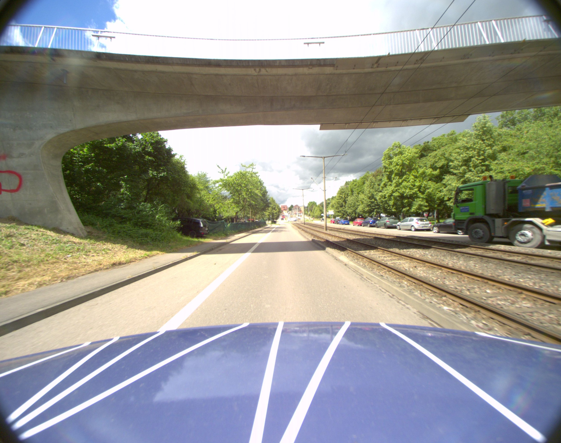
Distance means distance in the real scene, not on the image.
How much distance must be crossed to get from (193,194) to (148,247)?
498 inches

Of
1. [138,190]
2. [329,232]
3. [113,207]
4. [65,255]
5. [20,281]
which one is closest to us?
[20,281]

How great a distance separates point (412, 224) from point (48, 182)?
26699 millimetres

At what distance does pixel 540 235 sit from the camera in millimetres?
7514

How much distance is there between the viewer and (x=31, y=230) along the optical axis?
804 cm

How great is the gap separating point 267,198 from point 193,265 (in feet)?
95.8

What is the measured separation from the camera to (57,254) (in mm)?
6921

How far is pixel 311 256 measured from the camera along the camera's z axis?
28.2ft

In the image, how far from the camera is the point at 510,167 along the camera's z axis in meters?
15.4

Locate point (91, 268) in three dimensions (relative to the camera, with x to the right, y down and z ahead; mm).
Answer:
(-6228, 1480, 6448)

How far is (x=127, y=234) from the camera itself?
1107 centimetres

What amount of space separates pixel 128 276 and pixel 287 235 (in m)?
15.2

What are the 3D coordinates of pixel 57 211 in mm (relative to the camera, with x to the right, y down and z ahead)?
(-9995, -561, 8801)

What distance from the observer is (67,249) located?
24.5ft

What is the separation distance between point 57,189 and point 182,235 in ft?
25.8

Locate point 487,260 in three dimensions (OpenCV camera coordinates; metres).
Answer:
(6.90, 1.23, 6.59)

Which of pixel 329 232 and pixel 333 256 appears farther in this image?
pixel 329 232

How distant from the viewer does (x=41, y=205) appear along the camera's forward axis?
8.65 meters

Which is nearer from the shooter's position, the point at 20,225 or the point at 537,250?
the point at 537,250

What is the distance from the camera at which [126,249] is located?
30.2 ft

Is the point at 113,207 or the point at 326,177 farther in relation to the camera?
the point at 326,177

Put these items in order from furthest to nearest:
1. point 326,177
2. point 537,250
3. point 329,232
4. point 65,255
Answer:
point 326,177 → point 329,232 → point 537,250 → point 65,255

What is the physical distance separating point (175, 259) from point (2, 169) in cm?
806
